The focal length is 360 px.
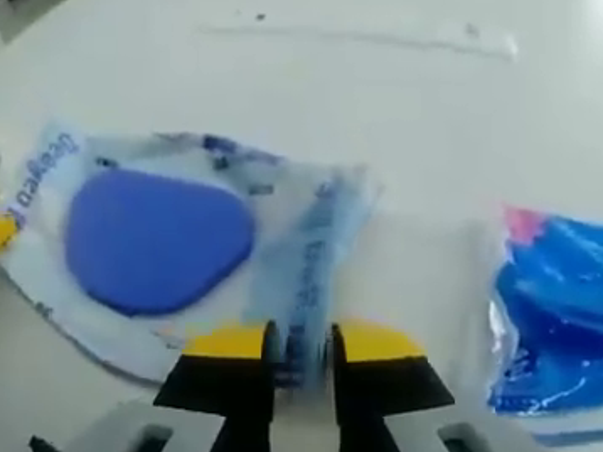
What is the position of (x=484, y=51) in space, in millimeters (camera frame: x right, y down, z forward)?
(151, -136, 237)

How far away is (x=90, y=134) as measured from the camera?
22.3 centimetres

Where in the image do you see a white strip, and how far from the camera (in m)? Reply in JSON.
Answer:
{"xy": [361, 34], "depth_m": 0.261}

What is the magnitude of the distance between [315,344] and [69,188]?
0.17 metres

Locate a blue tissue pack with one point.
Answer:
(597, 317)

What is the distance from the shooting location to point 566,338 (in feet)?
0.33

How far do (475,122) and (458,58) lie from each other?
0.253 ft

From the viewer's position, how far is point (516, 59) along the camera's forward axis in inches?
9.02

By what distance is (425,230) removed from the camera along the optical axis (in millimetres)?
159

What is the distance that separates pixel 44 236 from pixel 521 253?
0.23 m

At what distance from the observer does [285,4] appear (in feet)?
1.02

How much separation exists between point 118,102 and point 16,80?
23.2cm

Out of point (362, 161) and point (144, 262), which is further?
point (362, 161)

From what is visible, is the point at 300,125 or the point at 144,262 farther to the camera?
the point at 300,125

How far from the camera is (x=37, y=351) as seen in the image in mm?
136

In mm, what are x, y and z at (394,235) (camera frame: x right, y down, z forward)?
(42, 5, 159)

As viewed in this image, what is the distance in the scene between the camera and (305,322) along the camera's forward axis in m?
0.12

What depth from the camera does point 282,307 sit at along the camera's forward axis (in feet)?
0.43

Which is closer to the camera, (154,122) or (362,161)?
(362,161)
